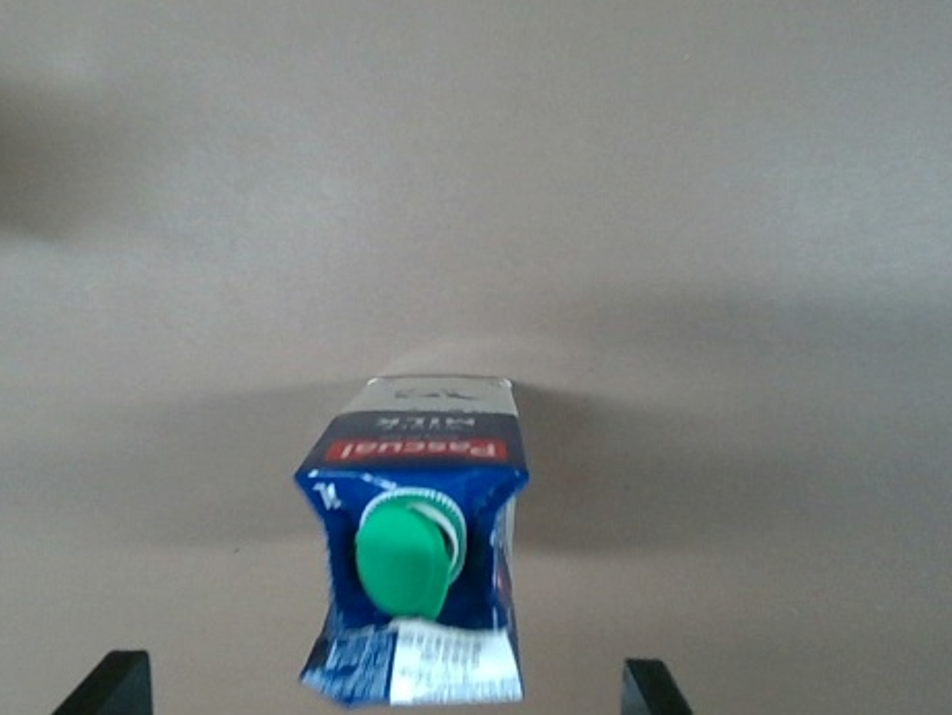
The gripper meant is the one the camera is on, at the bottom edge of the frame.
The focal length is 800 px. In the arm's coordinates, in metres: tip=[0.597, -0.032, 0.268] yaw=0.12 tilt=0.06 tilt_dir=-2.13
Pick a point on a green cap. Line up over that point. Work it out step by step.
Green cap: at (411, 540)
Spot straight below the gripper: (410, 587)
Offset right in the image ≈ 0.001 m
Offset up in the image ≈ 0.013 m
Image right, in the arm's axes = (cos(yaw), sin(yaw)) = (cos(0.12), sin(0.12)) = (0.993, 0.120)
Image up, in the arm's axes = (-sin(yaw), cos(yaw)) = (-0.120, 0.993)
Move = offset right × image right + offset up × image up = 0.001 × (0.993, 0.120) + 0.013 × (-0.120, 0.993) = (-0.001, 0.013) m
Goal = tip + move = (0.597, -0.032) + (-0.001, 0.013) = (0.596, -0.019) m
Distance to move = √((-0.001)² + 0.013²) = 0.013 m
Lined up before moving (within 0.02 m)? 0.013 < 0.02, so yes
